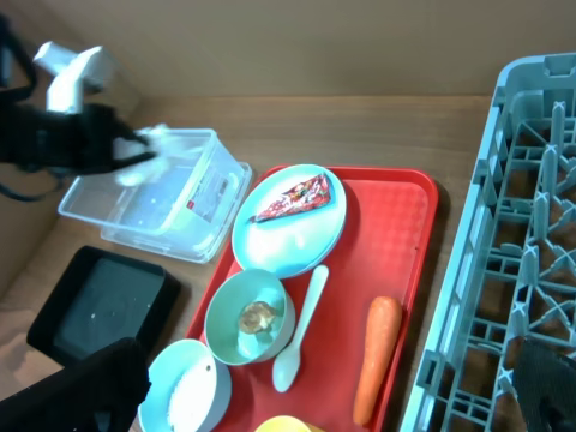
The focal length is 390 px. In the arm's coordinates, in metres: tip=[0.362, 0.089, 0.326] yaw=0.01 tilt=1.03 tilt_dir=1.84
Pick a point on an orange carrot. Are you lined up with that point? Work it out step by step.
Orange carrot: pixel (385, 312)
Going straight down, the gripper lands at: (470, 429)
Offset right in the picture ≈ -0.065 m
Offset up in the picture ≈ 0.109 m
Picture right, in the arm's axes = (cos(yaw), sin(yaw)) = (cos(0.01), sin(0.01)) = (1.000, 0.010)
Picture up, in the arm's axes = (-sin(yaw), cos(yaw)) = (-0.010, 1.000)
Move = offset right × picture right + offset up × picture up = -0.065 × (1.000, 0.010) + 0.109 × (-0.010, 1.000) = (-0.066, 0.108) m
New position = tip + move = (0.362, 0.089) + (-0.066, 0.108) = (0.296, 0.197) m
Length of the move = √((-0.066)² + 0.108²) = 0.127 m
Lined up (within 0.02 m)? 0.127 ≥ 0.02, so no
